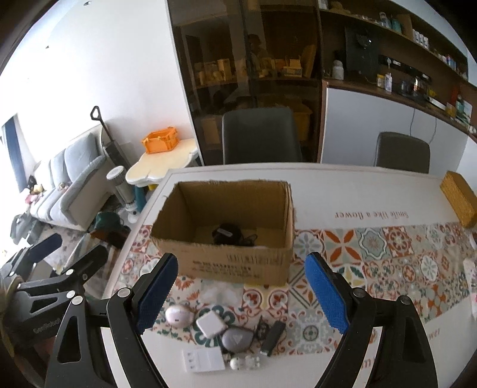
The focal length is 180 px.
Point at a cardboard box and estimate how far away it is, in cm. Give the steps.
Position in the image: (261, 206)
Opposite edges: (220, 280), (225, 182)
Apparent span = sqrt((225 - 220)^2 + (280 - 182)^2) = 98 px
Physical span ≈ 19.8 cm
Distance = focal length * physical span / apparent span = 180 * 19.8 / 98 = 36.4 cm
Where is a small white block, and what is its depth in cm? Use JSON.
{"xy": [211, 323], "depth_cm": 27.8}
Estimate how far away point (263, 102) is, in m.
1.071
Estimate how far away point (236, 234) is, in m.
0.406
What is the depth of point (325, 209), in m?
0.475
